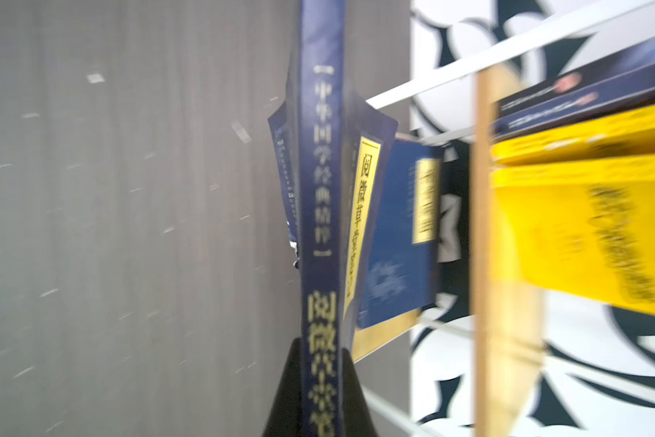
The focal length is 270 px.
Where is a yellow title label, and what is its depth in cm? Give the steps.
Location: (426, 168)
Edge pixels: (424, 241), (427, 158)
Apparent span = √((427 − 424)² + (241 − 158)²) = 83 px
Physical span ≈ 9.3 cm
Distance = focal length × physical span / apparent span = 270 × 9.3 / 83 = 30.3 cm
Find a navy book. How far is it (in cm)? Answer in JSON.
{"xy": [402, 264], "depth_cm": 30.6}
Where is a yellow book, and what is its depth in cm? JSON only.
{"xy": [619, 224], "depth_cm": 16.9}
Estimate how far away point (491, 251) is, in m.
0.195
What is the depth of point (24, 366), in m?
0.183
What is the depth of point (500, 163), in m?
0.188
